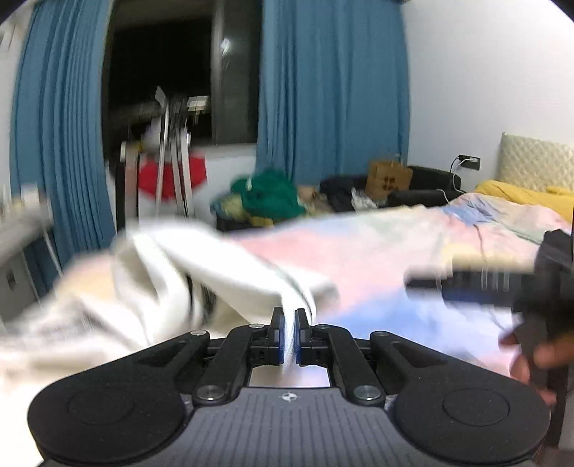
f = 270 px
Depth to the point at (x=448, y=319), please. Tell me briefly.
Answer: About 1.5 feet.
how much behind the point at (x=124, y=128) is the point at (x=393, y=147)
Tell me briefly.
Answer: by 1.8 feet
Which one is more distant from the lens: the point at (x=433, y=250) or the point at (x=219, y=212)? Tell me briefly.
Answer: The point at (x=219, y=212), it's more distant.
